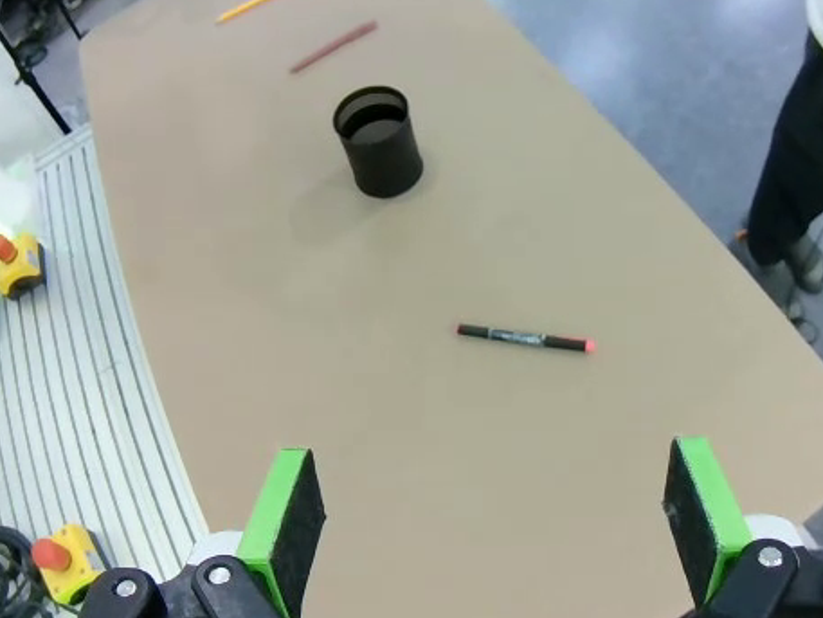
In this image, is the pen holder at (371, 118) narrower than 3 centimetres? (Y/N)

N

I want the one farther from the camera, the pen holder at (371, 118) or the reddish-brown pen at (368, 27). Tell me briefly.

My answer is the reddish-brown pen.

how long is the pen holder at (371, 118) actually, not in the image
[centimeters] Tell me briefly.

12.2 centimetres end to end.

